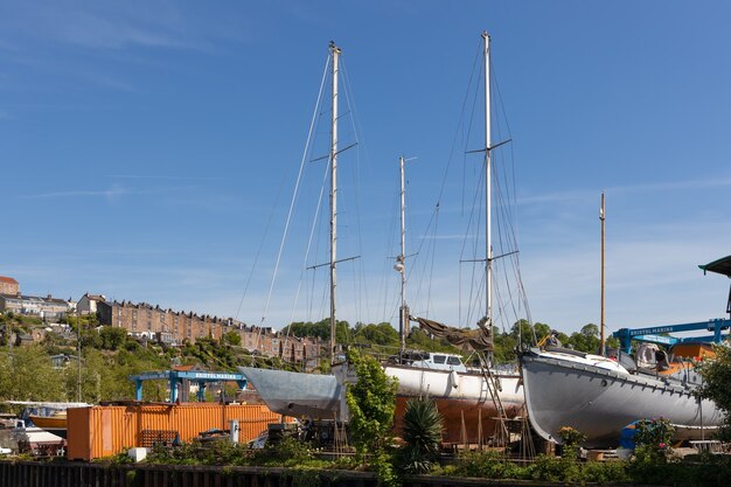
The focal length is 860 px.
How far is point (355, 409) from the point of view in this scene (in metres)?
30.5

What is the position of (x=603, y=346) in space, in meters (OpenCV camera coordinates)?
(10.68, 4.62, 38.78)

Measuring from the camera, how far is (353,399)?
1210 inches

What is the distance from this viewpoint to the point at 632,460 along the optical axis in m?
24.3

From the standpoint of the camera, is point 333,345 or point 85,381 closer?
point 333,345

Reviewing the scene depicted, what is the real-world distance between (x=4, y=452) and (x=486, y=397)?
25.3 meters

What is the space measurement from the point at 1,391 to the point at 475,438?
48.9m

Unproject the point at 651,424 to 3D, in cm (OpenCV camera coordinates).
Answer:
(874, 554, 2641)

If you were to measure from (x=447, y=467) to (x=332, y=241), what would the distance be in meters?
16.3

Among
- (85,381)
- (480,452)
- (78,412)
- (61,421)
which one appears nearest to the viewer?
(480,452)

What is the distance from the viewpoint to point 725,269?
933 inches

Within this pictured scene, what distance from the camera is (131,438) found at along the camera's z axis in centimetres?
3806

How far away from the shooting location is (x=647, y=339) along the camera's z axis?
4378 centimetres

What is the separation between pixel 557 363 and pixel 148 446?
19.1 meters

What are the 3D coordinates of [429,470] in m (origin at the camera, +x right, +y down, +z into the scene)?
(2.01, 7.17, 27.30)

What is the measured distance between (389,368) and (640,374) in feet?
32.1

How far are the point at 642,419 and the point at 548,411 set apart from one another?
312cm

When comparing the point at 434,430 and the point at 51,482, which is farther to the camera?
the point at 51,482

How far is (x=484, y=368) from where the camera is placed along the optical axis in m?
34.2

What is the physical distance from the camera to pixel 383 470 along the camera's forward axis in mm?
27531

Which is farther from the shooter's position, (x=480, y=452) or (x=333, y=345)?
(x=333, y=345)

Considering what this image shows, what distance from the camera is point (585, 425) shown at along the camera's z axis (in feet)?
98.8

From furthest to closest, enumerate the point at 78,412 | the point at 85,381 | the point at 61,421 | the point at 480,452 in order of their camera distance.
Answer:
1. the point at 85,381
2. the point at 61,421
3. the point at 78,412
4. the point at 480,452
